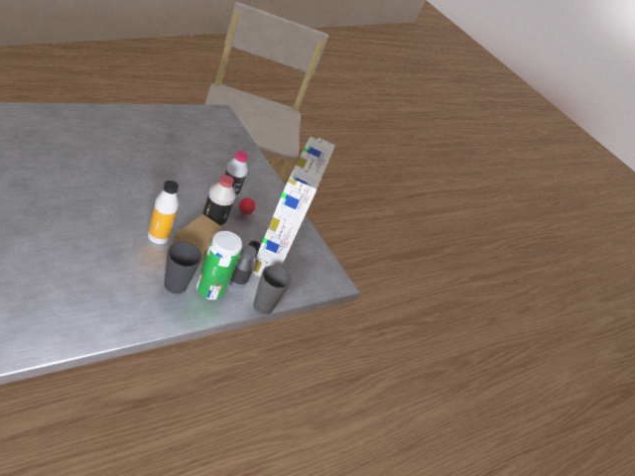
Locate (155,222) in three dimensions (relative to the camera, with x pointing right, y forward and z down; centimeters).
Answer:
(-35.4, 125.3, -3.3)

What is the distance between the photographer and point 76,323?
1.071 meters

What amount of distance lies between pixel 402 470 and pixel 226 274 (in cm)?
129.3

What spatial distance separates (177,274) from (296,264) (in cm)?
33.8

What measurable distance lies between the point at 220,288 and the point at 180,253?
0.365 feet

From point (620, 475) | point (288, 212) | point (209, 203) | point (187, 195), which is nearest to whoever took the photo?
point (288, 212)

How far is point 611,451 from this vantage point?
2.544m

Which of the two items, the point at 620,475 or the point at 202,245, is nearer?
the point at 202,245

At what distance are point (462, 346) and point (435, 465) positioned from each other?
0.665m

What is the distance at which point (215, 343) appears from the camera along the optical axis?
2.201m

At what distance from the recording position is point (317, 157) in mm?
1241

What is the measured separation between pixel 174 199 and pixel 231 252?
19.4cm

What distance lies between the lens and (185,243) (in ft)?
3.894

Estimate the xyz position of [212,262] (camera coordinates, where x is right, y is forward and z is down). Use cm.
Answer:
(-21.0, 115.6, 4.9)

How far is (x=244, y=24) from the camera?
2489mm

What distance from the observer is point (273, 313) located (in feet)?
4.156

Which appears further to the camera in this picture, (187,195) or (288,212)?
(187,195)

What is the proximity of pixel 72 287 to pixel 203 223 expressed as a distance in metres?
0.323

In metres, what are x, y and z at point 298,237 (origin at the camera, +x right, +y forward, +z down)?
(-0.050, 1.478, -0.001)

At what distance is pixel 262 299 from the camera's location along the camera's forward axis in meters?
1.220

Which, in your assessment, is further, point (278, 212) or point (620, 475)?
point (620, 475)

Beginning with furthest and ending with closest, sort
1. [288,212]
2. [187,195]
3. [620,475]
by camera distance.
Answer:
[620,475] → [187,195] → [288,212]

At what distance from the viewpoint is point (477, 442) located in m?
2.314
